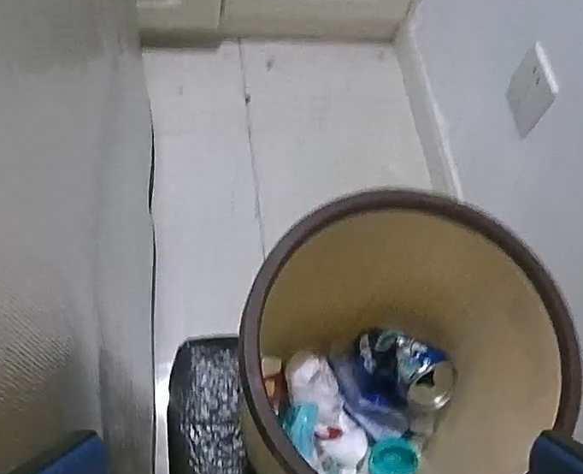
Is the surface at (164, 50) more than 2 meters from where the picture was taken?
no

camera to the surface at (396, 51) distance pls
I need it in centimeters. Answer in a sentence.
From the lens, the surface at (396, 51) is about 120.5 centimeters away.

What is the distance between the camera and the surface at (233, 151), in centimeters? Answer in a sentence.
The camera is separated from the surface at (233, 151) by 106.0 centimeters.

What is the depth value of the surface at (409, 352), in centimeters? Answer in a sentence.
From the viewpoint of this photo, the surface at (409, 352) is 57.4 centimeters away.

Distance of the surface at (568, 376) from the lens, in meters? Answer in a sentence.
The distance between the lens and the surface at (568, 376) is 0.422 meters.

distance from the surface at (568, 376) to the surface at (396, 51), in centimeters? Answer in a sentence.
The segment joining the surface at (568, 376) and the surface at (396, 51) has a length of 91.0 centimeters.

